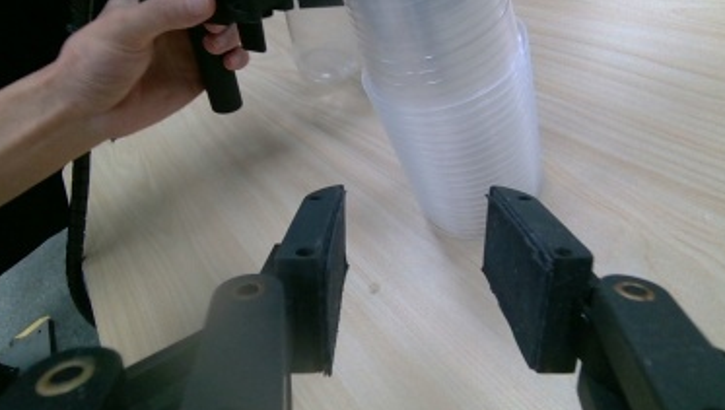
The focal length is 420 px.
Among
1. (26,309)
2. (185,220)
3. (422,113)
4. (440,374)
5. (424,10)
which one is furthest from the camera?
(26,309)

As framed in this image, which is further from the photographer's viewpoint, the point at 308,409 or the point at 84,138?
the point at 84,138

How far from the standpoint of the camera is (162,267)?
0.310 meters

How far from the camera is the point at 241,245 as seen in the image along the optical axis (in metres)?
0.291

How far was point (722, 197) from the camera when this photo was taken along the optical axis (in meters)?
0.187

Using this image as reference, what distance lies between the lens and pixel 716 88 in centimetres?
22.2

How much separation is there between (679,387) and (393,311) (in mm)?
173

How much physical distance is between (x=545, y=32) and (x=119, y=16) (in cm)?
28.0

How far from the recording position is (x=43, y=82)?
248 mm

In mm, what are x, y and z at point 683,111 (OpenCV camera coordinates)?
(176, -51, 221)

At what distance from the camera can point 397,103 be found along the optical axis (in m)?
0.170

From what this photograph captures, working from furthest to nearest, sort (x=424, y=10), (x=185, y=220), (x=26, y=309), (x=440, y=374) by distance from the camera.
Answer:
(x=26, y=309), (x=185, y=220), (x=440, y=374), (x=424, y=10)

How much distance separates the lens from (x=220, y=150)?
37.7cm

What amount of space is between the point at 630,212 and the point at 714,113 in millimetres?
78

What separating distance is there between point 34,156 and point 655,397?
12.80 inches

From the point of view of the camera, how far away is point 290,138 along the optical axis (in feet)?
1.137

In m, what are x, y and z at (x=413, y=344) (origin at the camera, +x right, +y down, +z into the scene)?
(0.024, 0.067, 0.203)

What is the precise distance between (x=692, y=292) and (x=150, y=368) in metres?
0.199

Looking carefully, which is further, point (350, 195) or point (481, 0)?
point (350, 195)

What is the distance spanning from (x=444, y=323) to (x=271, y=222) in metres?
0.143

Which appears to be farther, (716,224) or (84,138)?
(84,138)

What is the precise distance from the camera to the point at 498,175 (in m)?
0.192

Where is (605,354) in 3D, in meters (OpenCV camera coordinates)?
(0.039, 0.024, 0.067)
